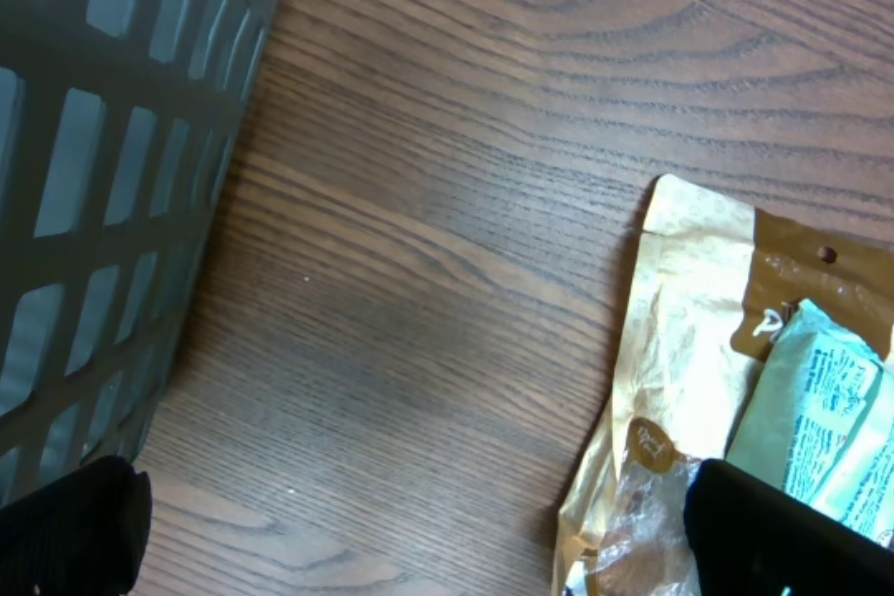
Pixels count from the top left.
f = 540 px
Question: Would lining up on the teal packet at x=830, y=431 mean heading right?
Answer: Yep.

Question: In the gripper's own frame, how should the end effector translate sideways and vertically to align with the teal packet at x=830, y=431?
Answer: Right by 0.157 m; down by 0.056 m.

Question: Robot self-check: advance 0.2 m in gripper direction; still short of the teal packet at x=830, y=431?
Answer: Nope.

